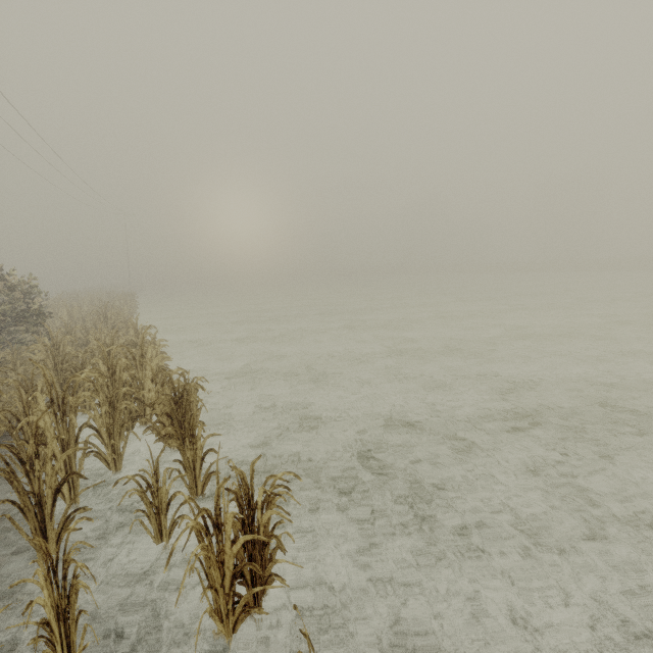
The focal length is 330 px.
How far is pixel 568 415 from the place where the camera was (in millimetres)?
6465

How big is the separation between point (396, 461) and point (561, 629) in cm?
264

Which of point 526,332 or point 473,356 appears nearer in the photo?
point 473,356

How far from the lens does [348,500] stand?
4457 mm

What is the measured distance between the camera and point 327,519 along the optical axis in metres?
4.14

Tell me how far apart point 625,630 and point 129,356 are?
9.50 metres

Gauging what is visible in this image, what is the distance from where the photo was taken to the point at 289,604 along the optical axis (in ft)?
10.3

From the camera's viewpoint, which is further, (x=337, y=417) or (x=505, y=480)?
(x=337, y=417)

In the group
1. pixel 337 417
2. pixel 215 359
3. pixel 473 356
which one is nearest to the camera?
pixel 337 417

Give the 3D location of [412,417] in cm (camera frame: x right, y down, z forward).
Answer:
(177, 187, 670)

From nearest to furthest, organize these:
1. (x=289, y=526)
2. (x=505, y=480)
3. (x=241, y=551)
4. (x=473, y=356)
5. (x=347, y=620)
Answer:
(x=241, y=551)
(x=347, y=620)
(x=289, y=526)
(x=505, y=480)
(x=473, y=356)

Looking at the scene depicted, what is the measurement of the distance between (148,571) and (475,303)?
74.8ft

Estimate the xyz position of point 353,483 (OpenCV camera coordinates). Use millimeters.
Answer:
(398, 2305, 4805)

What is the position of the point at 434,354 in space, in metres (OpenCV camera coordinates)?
(3.64, 0.95, 11.05)

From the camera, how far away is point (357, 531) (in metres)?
3.94

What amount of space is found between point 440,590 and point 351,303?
23075 millimetres

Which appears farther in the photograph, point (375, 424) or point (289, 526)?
point (375, 424)

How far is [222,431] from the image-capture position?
6531 millimetres

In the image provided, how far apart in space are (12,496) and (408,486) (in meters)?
5.74

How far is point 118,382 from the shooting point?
228 inches
